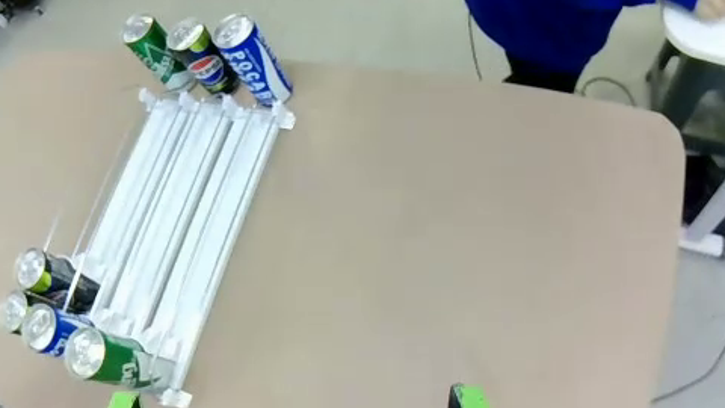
Query: The blue can at (x=239, y=40) — how wide is it in reality, in cm? A rough figure will do.
Result: 5 centimetres
Query: What's the depth of the blue can at (x=239, y=40) in this frame, in cm? A rough figure will do.
Result: 59 centimetres
